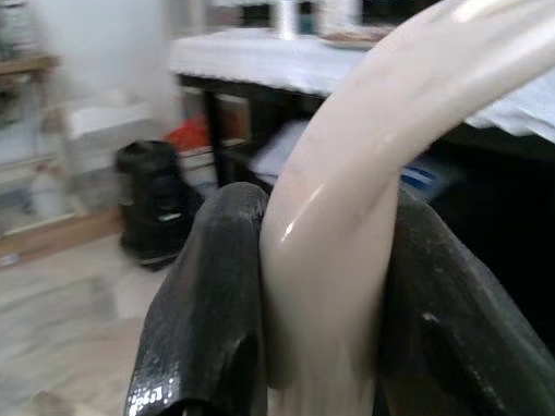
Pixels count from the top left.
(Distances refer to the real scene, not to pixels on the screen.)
Question: Find the distance between the spot at pixel (322, 387) and the spot at pixel (298, 384).
Answer: 4 mm.

Question: Can you tell how far the spot at pixel (337, 327) is from the camera?
Answer: 66 mm.

Question: Estimate depth: the spot at pixel (248, 234).
Answer: 66 mm.

Question: From the camera, how far is the spot at pixel (322, 387)?
Answer: 72 mm.

